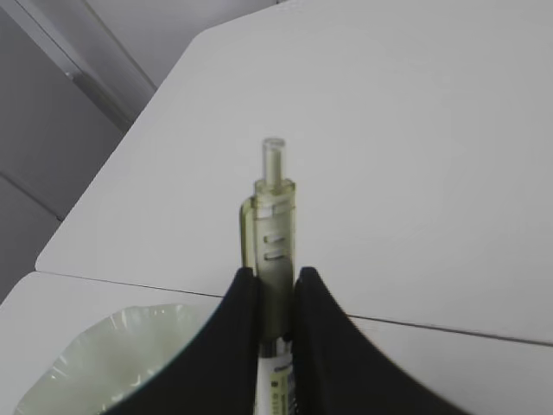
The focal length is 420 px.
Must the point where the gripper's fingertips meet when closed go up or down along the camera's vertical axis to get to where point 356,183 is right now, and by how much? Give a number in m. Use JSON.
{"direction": "up", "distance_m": 0.033}

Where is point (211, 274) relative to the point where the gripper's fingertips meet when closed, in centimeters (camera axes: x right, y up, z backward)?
(-7.0, -6.3, -32.7)

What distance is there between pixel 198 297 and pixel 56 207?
0.82 meters

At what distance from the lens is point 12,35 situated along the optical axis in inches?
40.96

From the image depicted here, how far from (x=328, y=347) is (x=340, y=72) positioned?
545mm

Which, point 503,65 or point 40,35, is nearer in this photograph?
point 503,65

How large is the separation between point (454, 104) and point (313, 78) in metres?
0.23

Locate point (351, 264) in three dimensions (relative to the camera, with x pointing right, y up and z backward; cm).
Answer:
(6.3, -6.4, -36.9)

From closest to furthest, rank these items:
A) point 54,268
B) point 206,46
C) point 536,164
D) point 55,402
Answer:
point 536,164 → point 55,402 → point 54,268 → point 206,46

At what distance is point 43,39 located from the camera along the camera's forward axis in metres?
1.16

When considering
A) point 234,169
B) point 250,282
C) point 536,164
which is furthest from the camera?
point 234,169

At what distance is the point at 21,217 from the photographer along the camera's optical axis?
3.347 feet

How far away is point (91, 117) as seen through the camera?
121.2cm

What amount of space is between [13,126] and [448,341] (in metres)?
1.08

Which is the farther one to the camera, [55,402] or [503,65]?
[503,65]

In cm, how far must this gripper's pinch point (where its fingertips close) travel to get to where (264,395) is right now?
3.3

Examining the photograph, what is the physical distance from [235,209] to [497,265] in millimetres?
284

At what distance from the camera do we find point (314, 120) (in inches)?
21.16

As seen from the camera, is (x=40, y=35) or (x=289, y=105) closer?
(x=289, y=105)

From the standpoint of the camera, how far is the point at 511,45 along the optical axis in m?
0.45

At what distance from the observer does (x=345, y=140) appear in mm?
484

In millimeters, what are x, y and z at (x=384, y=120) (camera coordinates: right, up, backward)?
(118, 78, -473)

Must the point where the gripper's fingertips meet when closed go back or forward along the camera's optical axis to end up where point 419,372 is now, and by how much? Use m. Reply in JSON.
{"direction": "forward", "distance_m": 0.165}

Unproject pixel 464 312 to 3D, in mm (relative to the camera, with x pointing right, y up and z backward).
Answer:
(129, -85, -297)

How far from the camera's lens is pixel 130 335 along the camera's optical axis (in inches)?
15.11

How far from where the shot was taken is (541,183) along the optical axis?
33.2 centimetres

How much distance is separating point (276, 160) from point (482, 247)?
276mm
